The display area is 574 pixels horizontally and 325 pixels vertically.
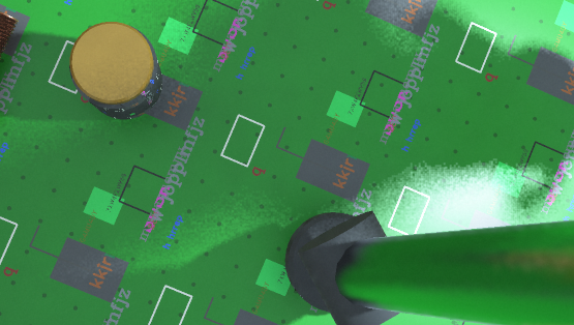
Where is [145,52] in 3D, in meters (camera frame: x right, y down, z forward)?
(-0.110, -0.086, 0.685)

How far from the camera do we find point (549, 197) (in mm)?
846

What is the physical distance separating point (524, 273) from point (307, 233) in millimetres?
405

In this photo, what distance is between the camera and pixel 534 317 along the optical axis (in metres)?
0.395

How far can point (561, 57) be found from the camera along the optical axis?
85.2cm

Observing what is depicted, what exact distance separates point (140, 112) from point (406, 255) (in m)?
0.331

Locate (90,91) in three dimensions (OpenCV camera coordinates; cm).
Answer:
(-15.2, -5.5, 68.0)

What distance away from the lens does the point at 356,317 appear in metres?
0.663

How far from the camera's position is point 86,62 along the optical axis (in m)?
0.680

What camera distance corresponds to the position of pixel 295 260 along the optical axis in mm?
784

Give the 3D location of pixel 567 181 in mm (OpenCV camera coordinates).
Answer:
(269, 18, 848)

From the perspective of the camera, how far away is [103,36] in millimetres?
682

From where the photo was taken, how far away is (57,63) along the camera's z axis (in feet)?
2.635

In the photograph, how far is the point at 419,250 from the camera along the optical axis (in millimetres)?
518
